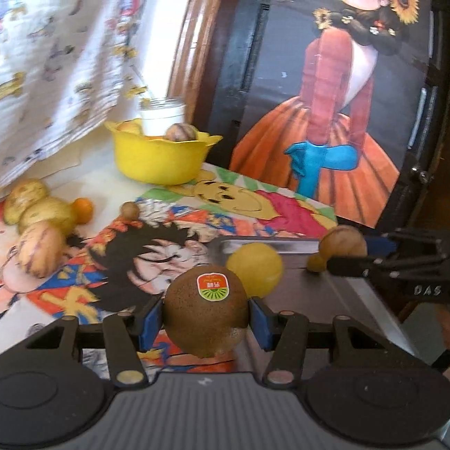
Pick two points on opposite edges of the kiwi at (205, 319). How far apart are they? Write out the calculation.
True span ≈ 5.5 cm
Edges: (205, 265), (205, 357)
Span in the image = 357 − 265 = 92 px
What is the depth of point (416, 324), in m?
0.584
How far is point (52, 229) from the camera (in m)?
0.208
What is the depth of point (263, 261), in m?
0.241
